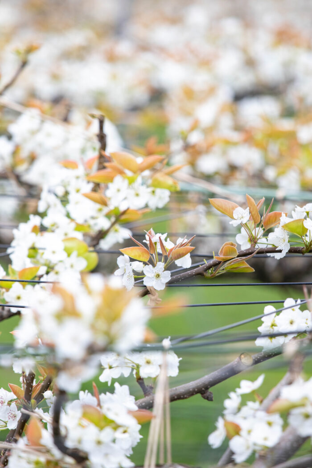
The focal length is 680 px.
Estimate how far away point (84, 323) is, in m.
0.64
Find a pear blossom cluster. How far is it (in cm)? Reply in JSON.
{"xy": [81, 324], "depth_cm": 64.1}
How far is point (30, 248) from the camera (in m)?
1.06
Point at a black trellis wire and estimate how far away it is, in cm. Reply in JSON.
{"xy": [231, 325], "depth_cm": 84.8}
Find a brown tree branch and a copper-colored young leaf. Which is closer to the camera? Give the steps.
Brown tree branch: pixel (213, 377), depth ≈ 88.0 cm
Copper-colored young leaf: pixel (284, 405), depth ≈ 71.2 cm
Depths: 71.2 < 88.0
Answer: copper-colored young leaf
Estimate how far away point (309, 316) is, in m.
0.87
